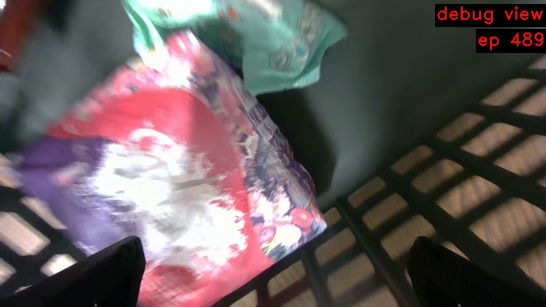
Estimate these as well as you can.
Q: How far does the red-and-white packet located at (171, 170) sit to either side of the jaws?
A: 5.0 cm to the left
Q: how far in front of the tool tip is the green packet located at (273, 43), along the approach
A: ~8.7 cm
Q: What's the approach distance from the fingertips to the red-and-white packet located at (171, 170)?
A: ~4.6 cm
